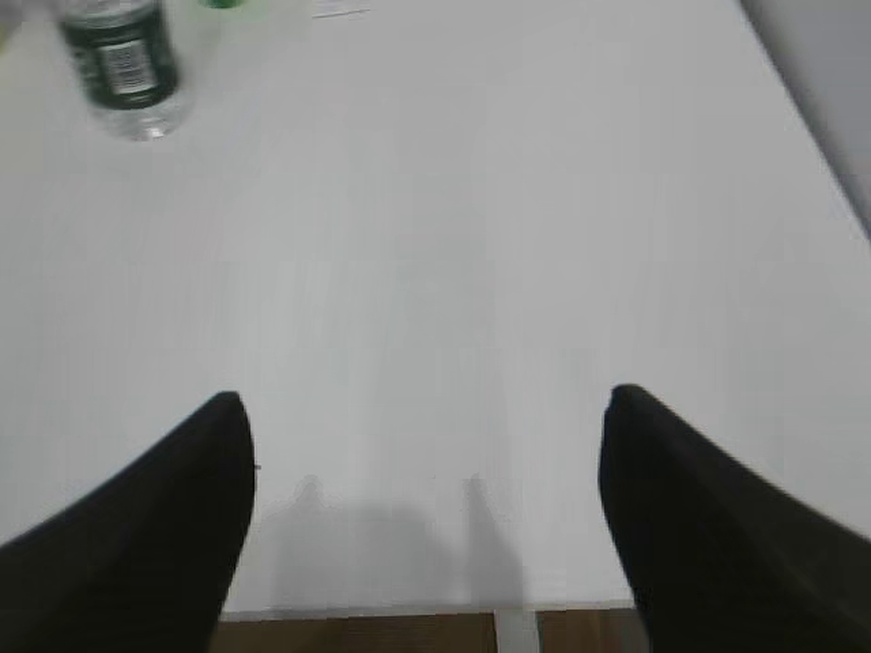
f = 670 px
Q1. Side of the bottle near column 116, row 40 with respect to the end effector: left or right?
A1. left

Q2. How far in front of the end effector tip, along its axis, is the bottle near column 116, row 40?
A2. 32 cm

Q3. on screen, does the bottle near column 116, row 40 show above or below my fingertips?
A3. above

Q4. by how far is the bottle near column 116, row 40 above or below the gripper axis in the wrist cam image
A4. up by 5 cm

